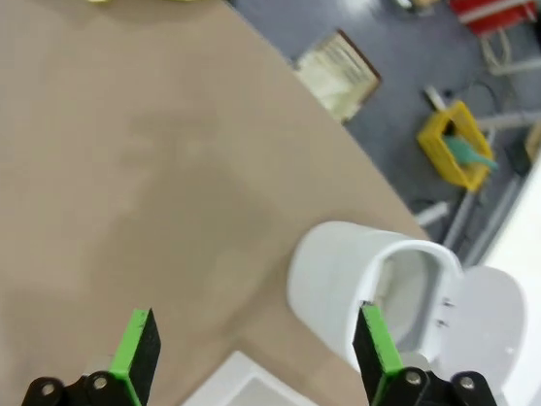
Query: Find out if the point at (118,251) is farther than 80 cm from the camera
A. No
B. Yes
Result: A
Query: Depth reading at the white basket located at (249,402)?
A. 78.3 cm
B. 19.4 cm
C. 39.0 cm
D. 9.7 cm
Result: C
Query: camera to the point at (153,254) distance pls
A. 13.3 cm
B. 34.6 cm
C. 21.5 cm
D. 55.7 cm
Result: B
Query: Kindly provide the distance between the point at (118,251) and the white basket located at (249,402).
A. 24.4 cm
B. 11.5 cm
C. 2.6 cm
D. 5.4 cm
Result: A
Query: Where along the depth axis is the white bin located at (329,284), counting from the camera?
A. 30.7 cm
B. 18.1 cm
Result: A
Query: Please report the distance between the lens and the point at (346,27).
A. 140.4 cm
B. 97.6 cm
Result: A
